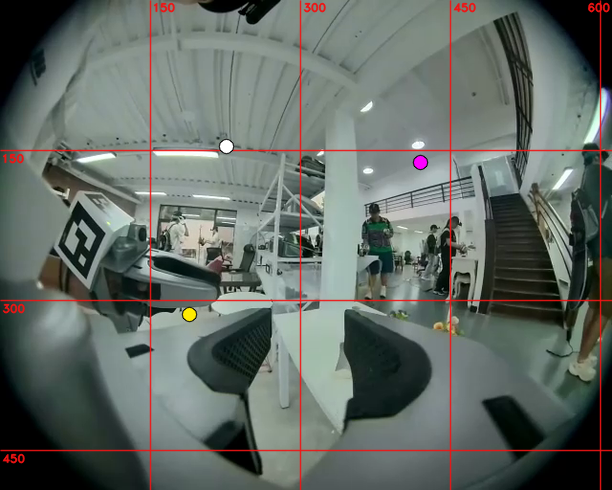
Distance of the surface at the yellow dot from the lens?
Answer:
~1.75 metres
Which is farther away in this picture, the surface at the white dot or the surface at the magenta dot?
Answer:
The surface at the magenta dot
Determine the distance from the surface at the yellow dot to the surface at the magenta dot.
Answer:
~8.76 metres
